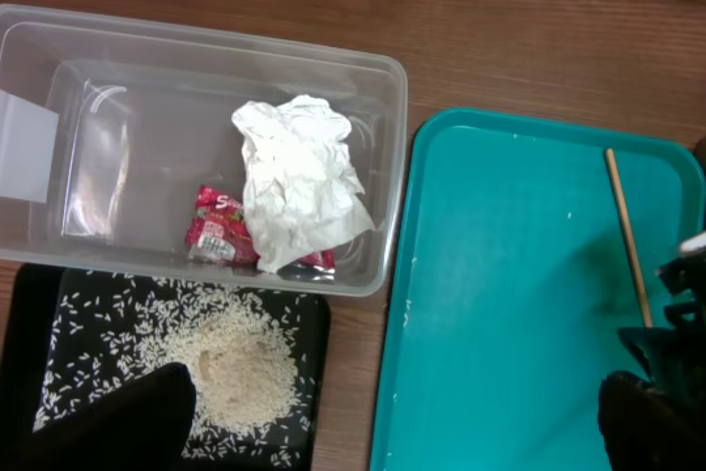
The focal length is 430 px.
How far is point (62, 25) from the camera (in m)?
0.333
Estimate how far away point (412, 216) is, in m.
0.418
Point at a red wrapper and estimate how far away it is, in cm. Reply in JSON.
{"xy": [218, 240], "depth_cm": 37.6}
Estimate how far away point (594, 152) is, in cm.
43.8
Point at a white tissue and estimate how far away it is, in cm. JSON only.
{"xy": [306, 215], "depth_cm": 37.5}
